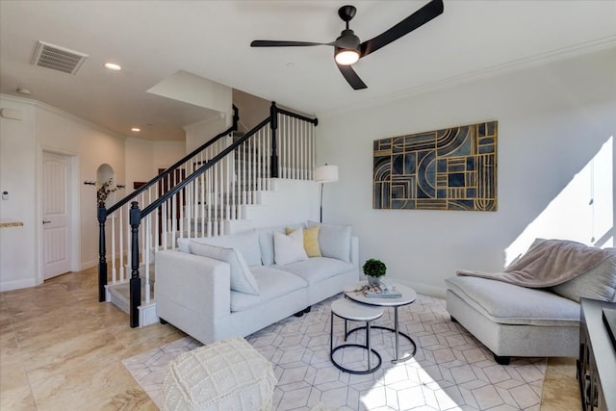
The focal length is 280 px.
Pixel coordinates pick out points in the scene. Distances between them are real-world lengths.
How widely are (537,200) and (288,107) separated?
3679 mm

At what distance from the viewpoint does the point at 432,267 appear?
3730 millimetres

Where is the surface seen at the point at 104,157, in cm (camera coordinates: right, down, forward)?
(-402, -95, 561)

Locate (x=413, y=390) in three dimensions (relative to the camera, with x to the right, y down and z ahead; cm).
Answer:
(70, 123, 189)

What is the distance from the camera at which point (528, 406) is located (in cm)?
174

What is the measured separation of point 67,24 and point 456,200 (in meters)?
4.18

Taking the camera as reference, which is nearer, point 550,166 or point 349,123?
point 550,166

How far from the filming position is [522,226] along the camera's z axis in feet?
10.1

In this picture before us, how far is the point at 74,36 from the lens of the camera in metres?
2.46

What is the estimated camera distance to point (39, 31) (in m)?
2.38

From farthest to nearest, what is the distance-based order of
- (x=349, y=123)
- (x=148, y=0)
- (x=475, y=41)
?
(x=349, y=123) > (x=475, y=41) > (x=148, y=0)

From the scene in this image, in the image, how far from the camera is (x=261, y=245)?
3488 mm

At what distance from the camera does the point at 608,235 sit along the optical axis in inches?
105

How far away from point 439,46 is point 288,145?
2548mm

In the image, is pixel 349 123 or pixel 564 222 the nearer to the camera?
pixel 564 222

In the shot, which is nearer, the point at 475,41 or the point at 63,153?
the point at 475,41

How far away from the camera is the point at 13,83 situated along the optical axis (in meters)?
3.42

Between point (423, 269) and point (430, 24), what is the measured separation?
2829mm

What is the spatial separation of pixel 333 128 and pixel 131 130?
4109 millimetres

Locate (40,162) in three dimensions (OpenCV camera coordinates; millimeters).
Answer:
(-4015, -651, 4266)

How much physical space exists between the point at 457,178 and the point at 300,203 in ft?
7.47

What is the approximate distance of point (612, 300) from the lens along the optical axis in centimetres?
202

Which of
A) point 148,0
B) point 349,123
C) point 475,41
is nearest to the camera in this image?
point 148,0
